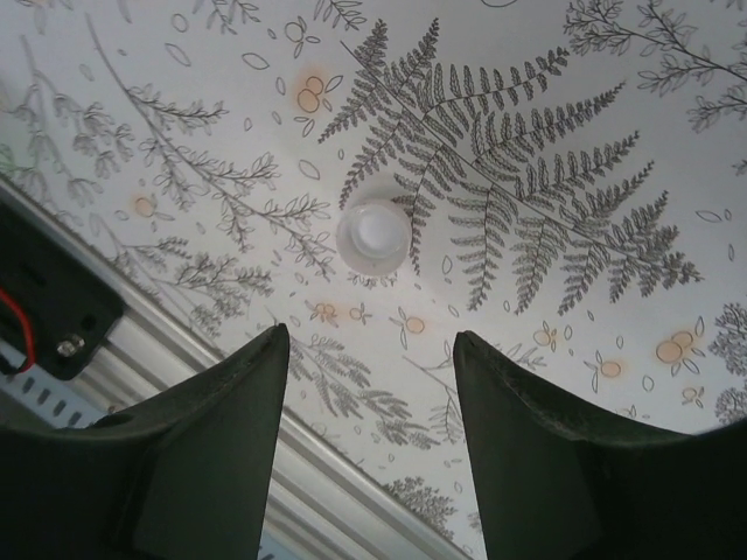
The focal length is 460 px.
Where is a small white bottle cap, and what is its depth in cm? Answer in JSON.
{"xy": [375, 233], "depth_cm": 19.2}
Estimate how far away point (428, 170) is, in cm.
18.1
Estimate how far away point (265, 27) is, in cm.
17.0
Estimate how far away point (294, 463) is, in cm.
26.6
